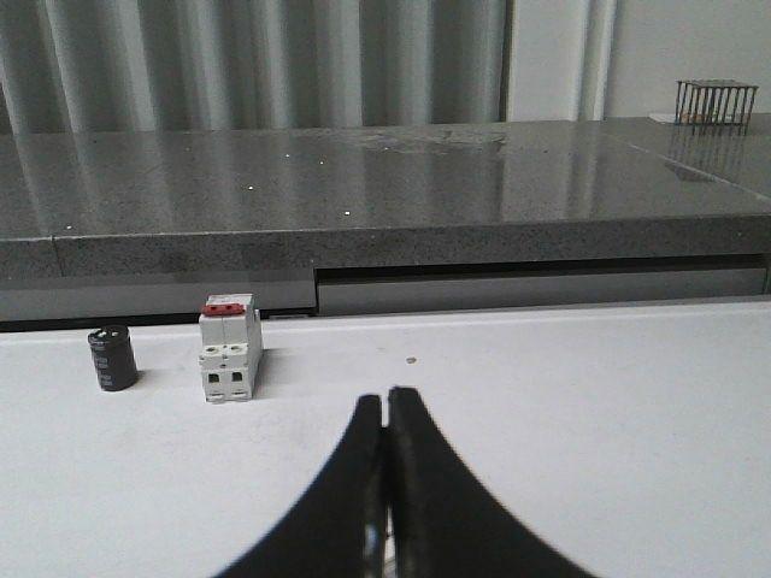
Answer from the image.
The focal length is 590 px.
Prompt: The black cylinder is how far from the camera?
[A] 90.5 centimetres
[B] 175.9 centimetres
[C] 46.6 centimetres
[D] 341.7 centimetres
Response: [C] 46.6 centimetres

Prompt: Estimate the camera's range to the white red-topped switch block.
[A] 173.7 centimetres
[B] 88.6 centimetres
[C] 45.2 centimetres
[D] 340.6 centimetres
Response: [C] 45.2 centimetres

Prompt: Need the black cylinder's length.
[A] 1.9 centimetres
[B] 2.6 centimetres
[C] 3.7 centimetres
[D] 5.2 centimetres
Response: [D] 5.2 centimetres

